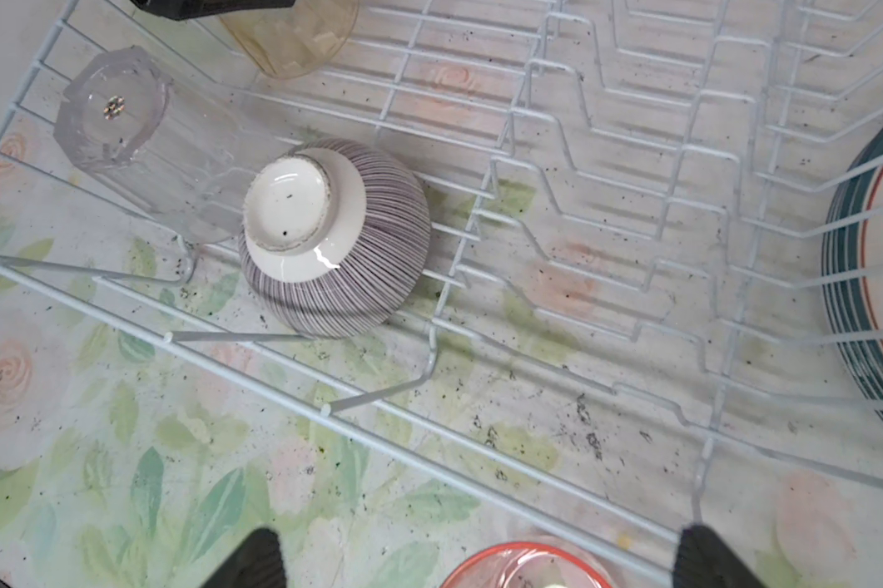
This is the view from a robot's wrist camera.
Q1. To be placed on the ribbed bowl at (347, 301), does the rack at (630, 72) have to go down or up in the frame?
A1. Down

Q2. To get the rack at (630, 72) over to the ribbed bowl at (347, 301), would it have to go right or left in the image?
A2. Left

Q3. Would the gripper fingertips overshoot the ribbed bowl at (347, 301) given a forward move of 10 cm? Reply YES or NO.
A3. NO

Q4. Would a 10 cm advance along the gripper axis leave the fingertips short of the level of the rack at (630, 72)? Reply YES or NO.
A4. YES

